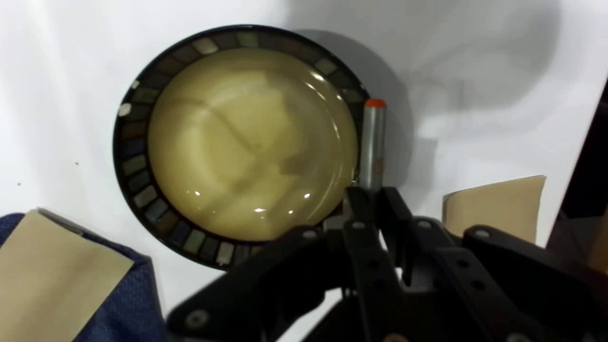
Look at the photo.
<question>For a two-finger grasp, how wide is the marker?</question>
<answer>Roughly 11 mm.</answer>
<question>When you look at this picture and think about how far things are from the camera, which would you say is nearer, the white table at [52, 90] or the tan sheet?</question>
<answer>The white table sits closer.</answer>
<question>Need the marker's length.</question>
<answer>Estimated 42 mm.</answer>
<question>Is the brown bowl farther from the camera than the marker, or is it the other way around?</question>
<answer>the brown bowl</answer>
